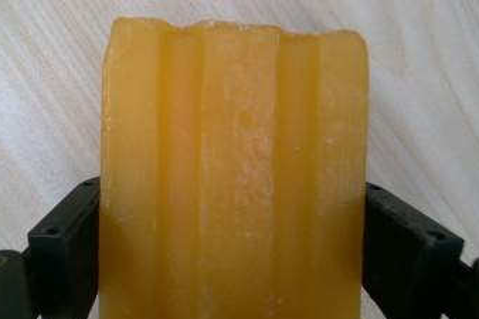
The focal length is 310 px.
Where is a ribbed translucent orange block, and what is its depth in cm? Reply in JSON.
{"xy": [234, 112], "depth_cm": 7.4}
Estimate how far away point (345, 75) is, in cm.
7.5
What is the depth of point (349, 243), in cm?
7.6
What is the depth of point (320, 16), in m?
0.11
